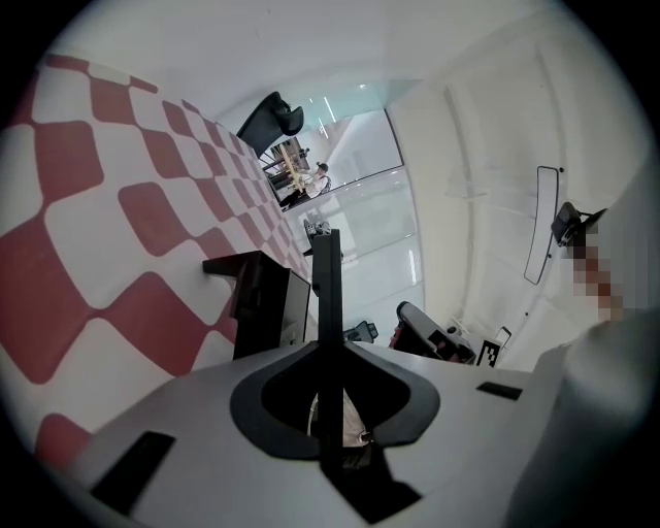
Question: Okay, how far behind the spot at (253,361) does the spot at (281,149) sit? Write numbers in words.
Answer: two hundred fifteen centimetres

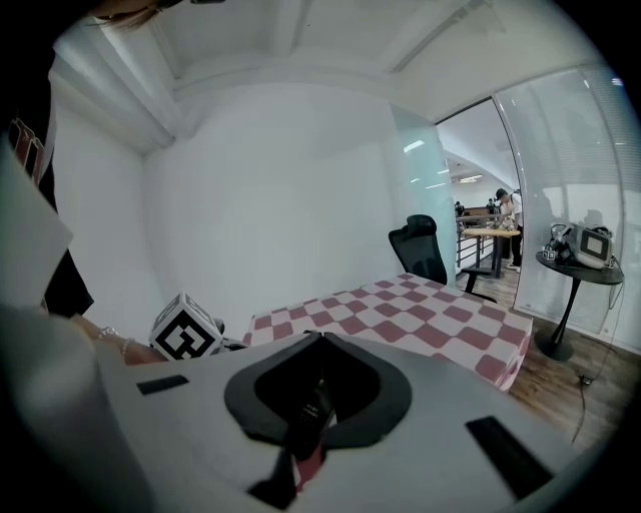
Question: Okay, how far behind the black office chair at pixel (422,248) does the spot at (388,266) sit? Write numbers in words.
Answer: thirty-five centimetres

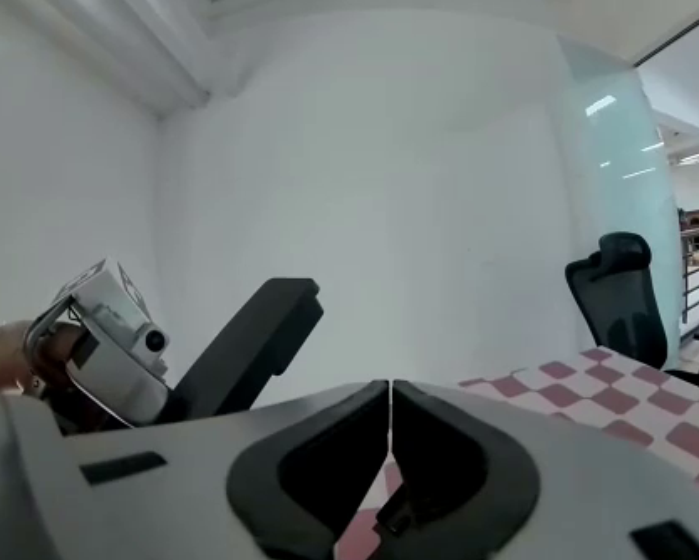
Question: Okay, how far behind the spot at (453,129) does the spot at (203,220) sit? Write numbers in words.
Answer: seventeen centimetres

